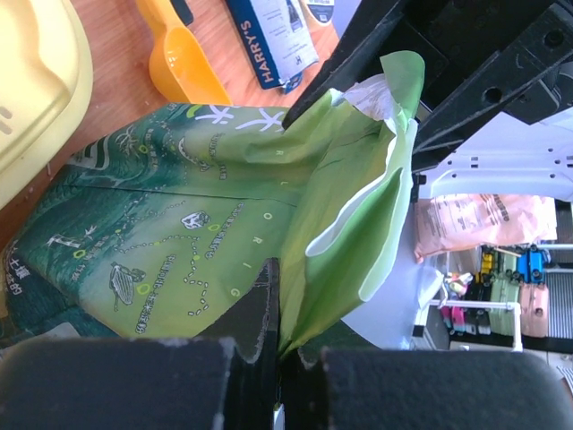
Say the depth of the spot at pixel 124,59. No need to be exact.
=> 35 cm
Not the pixel distance, the real one: how far is the spot at pixel 392,29 from the spot at pixel 250,239? No need to be exact.
=> 13 cm
quick q: the spot at pixel 61,288 under 40 cm from the cam?
=> yes
From the camera's viewpoint, is the spot at pixel 141,55 closer in than the spot at pixel 292,307?
=> no
